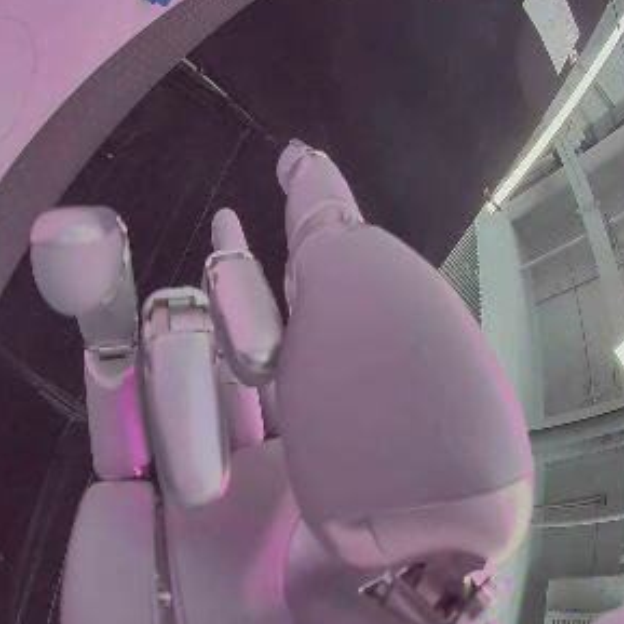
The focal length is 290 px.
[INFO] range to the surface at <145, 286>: 67.7 cm
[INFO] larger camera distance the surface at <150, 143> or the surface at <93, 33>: the surface at <150, 143>
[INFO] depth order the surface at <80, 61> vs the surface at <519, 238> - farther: the surface at <519, 238>
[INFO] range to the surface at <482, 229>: 218.6 cm
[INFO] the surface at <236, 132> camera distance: 88.1 cm
